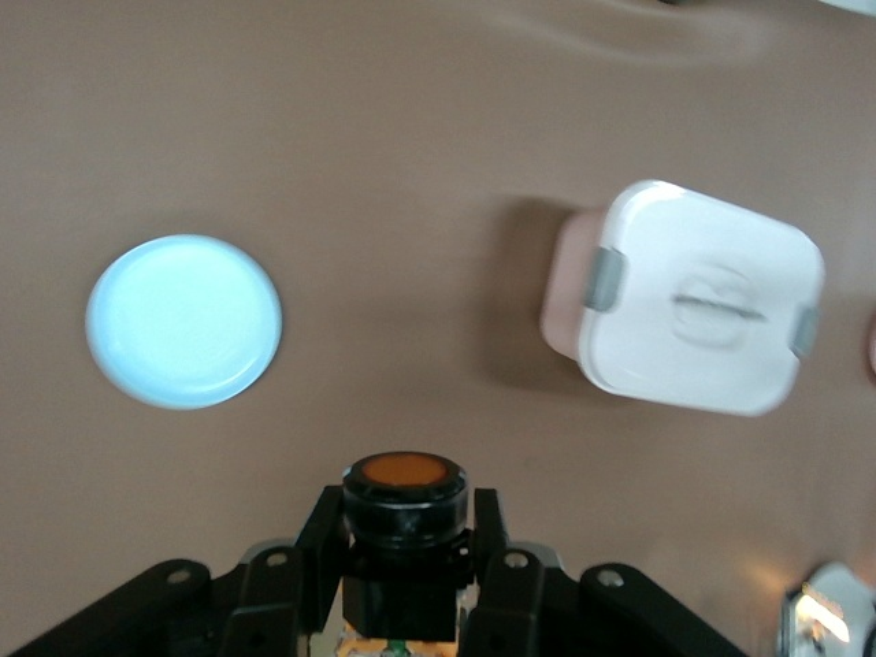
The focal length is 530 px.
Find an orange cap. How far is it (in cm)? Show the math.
Position in the image: (404, 472)
Endpoints: (362, 469), (448, 469)
Span in pixels = 448 − 362 = 86 px
Physical span ≈ 2.6 cm
Depth = focal length × physical span ÷ span in pixels = 530 × 2.6 ÷ 86 = 16.0 cm
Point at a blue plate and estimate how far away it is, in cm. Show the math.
Position in the image: (186, 322)
Endpoints: (183, 234), (183, 409)
Span in pixels = 409 − 234 = 175 px
Physical span ≈ 18.9 cm
Depth = focal length × physical span ÷ span in pixels = 530 × 18.9 ÷ 175 = 57.2 cm
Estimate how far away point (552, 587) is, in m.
0.113
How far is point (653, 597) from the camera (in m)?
0.103
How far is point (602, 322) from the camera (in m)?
0.570
